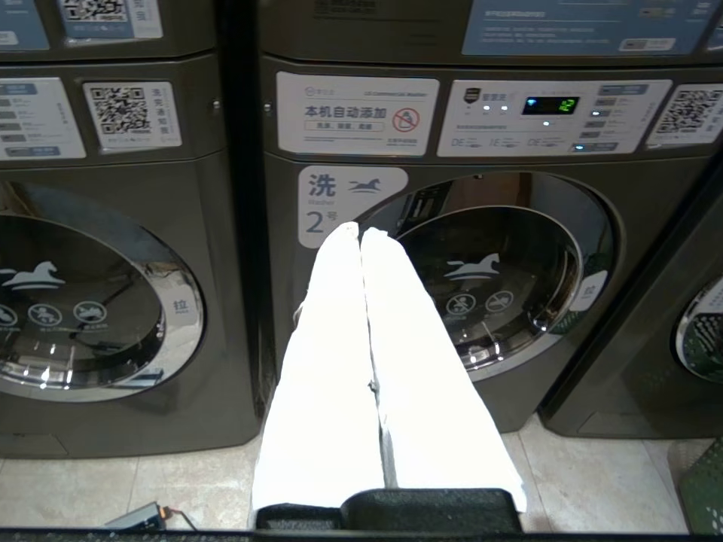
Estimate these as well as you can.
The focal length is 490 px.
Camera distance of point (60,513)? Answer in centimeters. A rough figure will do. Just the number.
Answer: 108
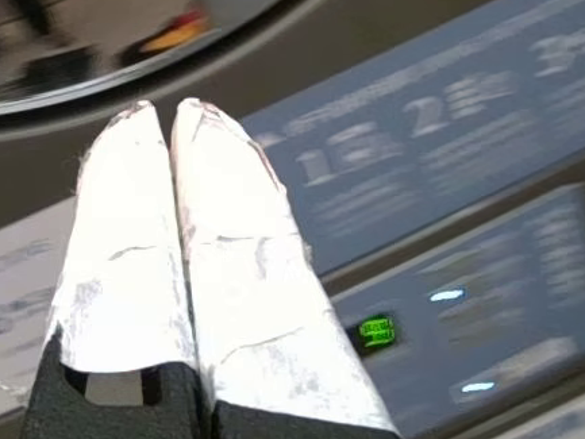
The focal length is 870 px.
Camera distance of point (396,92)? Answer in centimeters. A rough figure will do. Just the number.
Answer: 45
